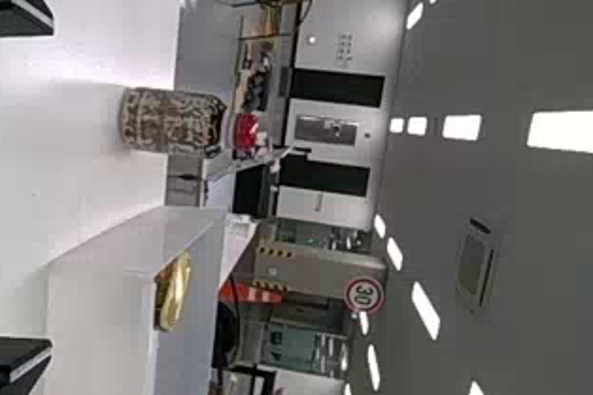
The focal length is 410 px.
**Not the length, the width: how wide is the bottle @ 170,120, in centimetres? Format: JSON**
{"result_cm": 6.0}

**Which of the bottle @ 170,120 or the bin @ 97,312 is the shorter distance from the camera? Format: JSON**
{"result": "bin"}

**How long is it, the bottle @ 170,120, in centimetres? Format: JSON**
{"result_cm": 10.4}

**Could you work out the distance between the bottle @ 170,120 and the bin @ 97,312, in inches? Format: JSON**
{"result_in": 7.3}

